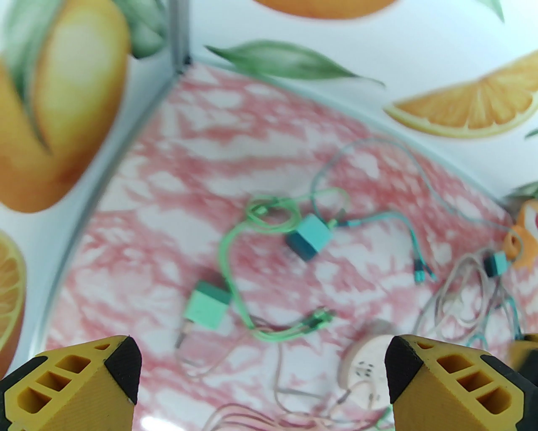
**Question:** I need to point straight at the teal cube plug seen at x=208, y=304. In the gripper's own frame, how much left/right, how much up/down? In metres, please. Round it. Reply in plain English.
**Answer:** The in-plane displacement from the gripper axis to the teal cube plug seen at x=208, y=304 amounts to 0.04 m to the left and 0.13 m down.

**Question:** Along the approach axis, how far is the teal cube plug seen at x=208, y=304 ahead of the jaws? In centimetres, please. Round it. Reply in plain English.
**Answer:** Counting only the direction the gripper points, the teal cube plug seen at x=208, y=304 is ahead of the jaw tips by 15 cm.

